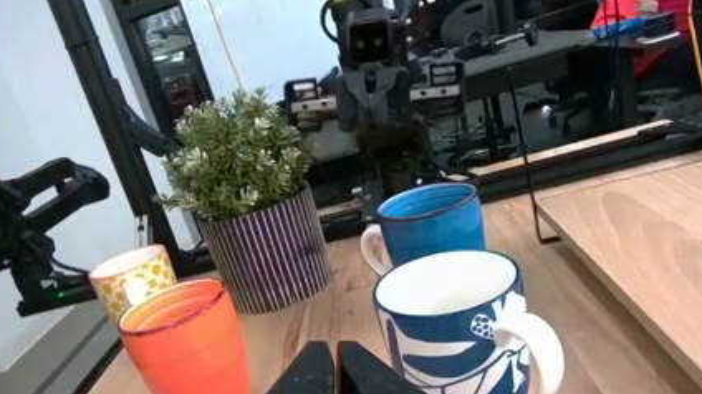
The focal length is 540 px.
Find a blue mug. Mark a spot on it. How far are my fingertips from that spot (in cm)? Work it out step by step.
Where the fingertips would meet: pixel (338, 363), depth ~ 10.9 cm
Blue mug: pixel (477, 351), depth ~ 28.0 cm
Forward = object depth - fingertip depth = 28.0 - 10.9 = 17.1 cm
Right of the fingertips ~ 8.9 cm
Down from the fingertips ~ 2.3 cm
Straight-line distance = sqrt(forward**2 + right**2 + down**2) = sqrt(17.1**2 + 8.9**2 + 2.3**2) = 19.4 cm
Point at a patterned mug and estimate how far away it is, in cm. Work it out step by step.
Pixel: (131, 277)
Opposite edges: (100, 298), (167, 255)
Size in the image = sqrt((167 - 100)**2 + (298 - 255)**2) = 80 px
Real size ~ 8.1 cm
Distance = focal length * real size / size in the image = 540 * 8.1 / 80 = 54.7 cm
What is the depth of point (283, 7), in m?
2.780
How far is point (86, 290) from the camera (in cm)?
80.8
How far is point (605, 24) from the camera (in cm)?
240.0
